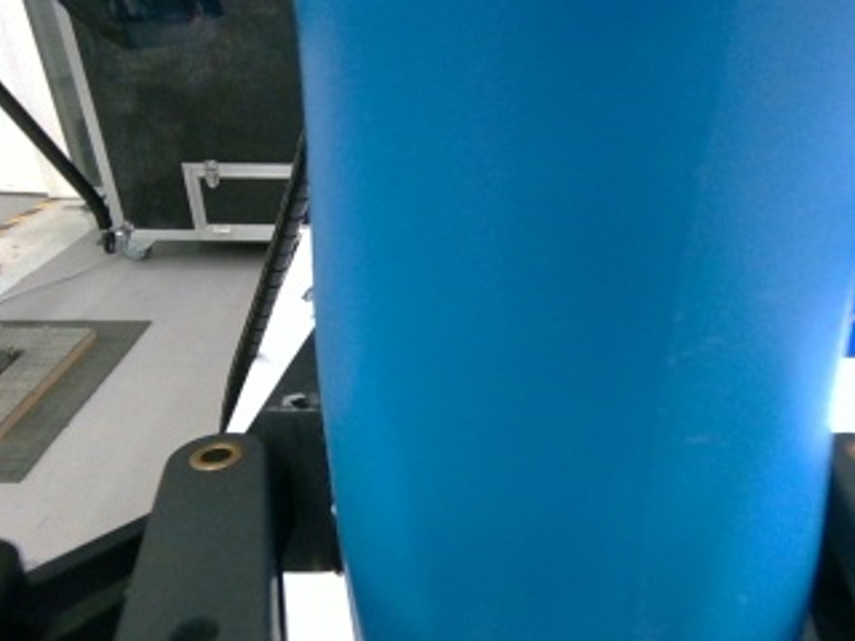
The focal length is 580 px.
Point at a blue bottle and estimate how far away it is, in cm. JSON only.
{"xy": [594, 164], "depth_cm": 4.1}
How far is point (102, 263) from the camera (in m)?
2.042
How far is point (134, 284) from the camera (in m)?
1.917
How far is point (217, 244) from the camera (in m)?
2.193
